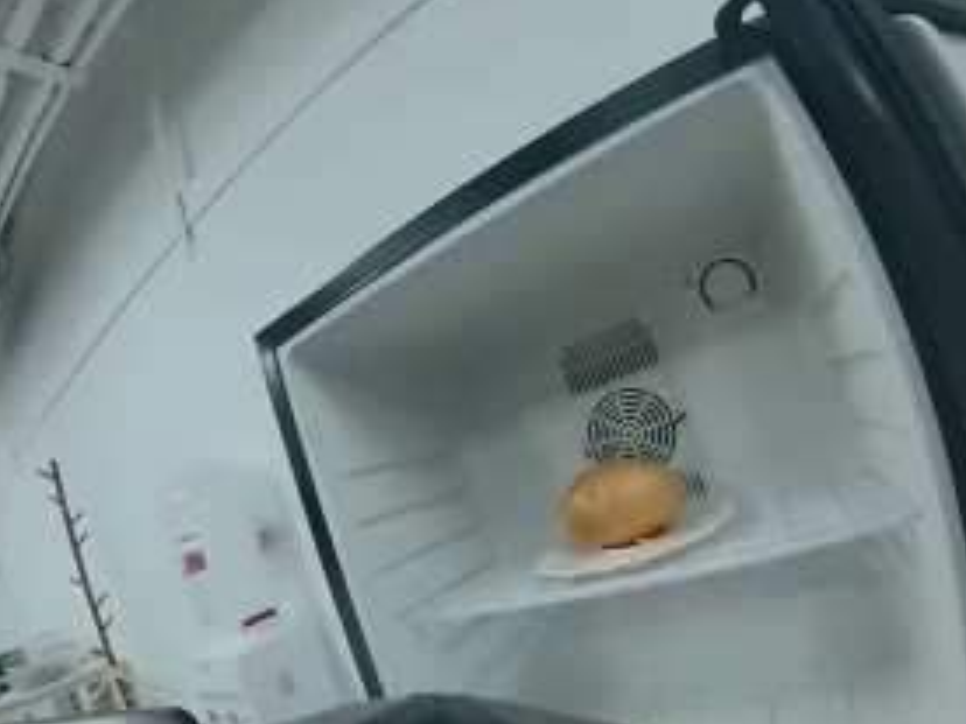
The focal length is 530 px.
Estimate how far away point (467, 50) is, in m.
1.01
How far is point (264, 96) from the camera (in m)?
1.34
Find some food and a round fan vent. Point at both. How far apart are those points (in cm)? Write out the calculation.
Food: pixel (621, 501), depth ≈ 36.5 cm
Round fan vent: pixel (628, 428), depth ≈ 46.6 cm
Difference across the image ≈ 6.7 cm
Depth difference = 46.6 - 36.5 = 10.1 cm
Distance = √(difference across the image² + depth difference²) = √(6.7² + 10.1²) = 12.1 cm
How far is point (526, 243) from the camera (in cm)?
33.7
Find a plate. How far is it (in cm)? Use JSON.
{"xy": [558, 564], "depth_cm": 40.2}
